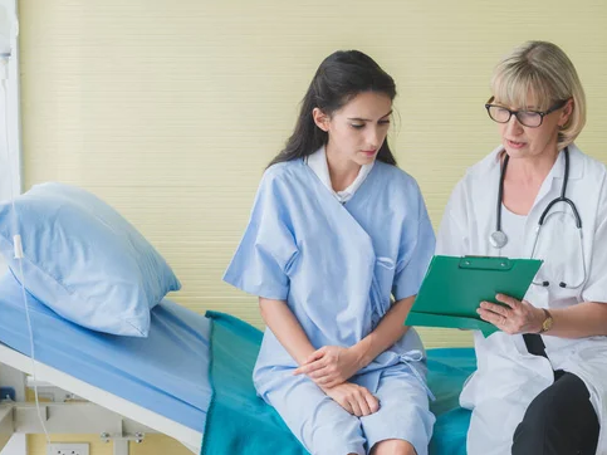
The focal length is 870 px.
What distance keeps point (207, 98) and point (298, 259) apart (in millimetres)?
1098

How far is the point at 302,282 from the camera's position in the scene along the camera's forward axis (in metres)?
2.09

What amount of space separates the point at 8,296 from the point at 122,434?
90 centimetres

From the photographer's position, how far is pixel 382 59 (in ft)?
9.90

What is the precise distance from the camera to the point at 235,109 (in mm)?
3035

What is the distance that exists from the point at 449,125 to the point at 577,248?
1.19 metres

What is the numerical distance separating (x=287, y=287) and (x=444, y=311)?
0.48 m

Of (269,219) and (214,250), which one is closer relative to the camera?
(269,219)

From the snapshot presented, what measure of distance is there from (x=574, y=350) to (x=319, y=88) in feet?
2.74

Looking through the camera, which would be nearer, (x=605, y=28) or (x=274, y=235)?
(x=274, y=235)

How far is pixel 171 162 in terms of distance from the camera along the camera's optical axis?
10.0 feet

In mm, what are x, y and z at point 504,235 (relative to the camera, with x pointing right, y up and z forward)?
(459, -19, 1986)

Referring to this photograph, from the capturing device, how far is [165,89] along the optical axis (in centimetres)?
301

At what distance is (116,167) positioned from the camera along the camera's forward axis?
10.0 ft

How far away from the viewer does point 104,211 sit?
2.32 m

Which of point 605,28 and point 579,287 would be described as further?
point 605,28

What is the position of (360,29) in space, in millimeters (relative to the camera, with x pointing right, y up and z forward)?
(195, 682, 3006)

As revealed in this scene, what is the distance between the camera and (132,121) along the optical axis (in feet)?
9.94

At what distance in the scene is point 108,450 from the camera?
3.11 meters

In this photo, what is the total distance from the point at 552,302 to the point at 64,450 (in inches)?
75.1

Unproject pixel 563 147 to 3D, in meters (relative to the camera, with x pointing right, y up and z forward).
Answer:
(0.61, 0.19, 2.03)
